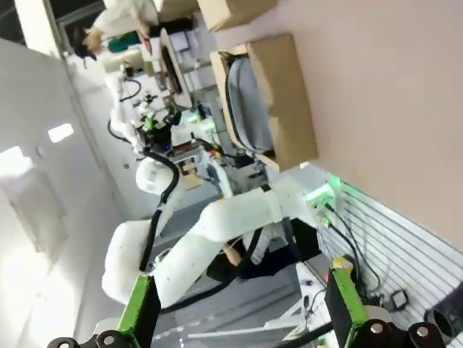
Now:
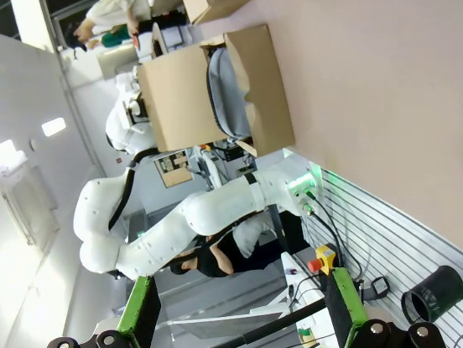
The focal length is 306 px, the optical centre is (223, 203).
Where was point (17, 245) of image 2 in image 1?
[25, 251]
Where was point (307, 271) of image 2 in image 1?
[322, 282]
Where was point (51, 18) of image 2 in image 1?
[56, 24]
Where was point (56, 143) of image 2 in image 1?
[63, 149]
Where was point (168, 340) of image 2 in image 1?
[177, 347]
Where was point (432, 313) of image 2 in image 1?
[455, 330]
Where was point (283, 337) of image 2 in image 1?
hidden
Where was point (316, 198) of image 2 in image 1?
[335, 210]
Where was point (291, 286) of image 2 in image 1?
[306, 296]
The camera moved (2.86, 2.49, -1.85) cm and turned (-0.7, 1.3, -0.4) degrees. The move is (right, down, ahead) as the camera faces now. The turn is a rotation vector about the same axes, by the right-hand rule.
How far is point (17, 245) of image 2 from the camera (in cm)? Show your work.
In image 1: (25, 251)
Lens distortion: too large to triangulate
Depth by eye: about 229.0 cm
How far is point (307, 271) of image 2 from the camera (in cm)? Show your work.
In image 1: (322, 282)
Lens distortion: too large to triangulate
Depth by eye: about 101.2 cm
